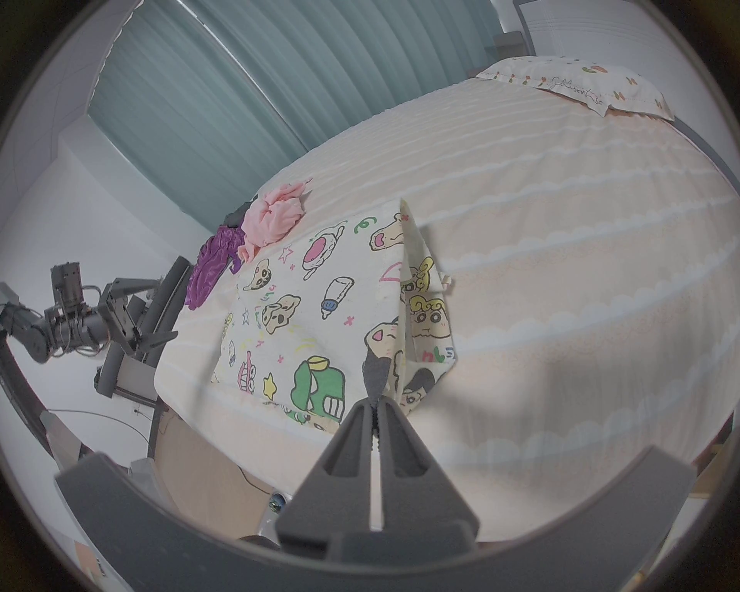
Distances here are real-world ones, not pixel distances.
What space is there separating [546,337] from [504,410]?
0.189ft

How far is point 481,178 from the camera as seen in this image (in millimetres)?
217

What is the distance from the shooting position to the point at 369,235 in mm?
156

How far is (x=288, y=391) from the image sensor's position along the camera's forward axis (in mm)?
126

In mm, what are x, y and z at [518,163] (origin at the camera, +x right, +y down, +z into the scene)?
(201, -180, 199)

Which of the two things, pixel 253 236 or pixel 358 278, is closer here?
pixel 358 278

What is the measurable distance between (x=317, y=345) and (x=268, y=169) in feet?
6.373

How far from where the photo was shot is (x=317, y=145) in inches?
50.92

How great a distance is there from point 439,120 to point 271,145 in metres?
1.499

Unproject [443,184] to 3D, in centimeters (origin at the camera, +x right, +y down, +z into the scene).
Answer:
(10.3, -15.4, 24.5)

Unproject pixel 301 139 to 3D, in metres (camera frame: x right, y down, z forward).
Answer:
(-0.526, -1.211, 1.250)

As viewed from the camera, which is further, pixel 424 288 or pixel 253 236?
pixel 253 236

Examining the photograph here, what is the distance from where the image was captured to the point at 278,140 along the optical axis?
1227 millimetres

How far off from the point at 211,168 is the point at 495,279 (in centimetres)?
235.2

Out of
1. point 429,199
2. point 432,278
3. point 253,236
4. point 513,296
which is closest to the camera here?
point 513,296

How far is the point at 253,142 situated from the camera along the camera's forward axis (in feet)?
4.014

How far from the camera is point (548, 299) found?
119mm

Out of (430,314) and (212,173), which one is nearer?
(430,314)

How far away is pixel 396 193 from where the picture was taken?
28.6 cm

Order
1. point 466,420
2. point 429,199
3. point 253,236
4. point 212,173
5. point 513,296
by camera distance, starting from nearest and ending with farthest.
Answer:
1. point 466,420
2. point 513,296
3. point 429,199
4. point 253,236
5. point 212,173

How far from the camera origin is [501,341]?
0.409 feet

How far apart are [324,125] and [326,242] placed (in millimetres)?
1585

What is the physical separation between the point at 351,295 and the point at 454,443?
122mm
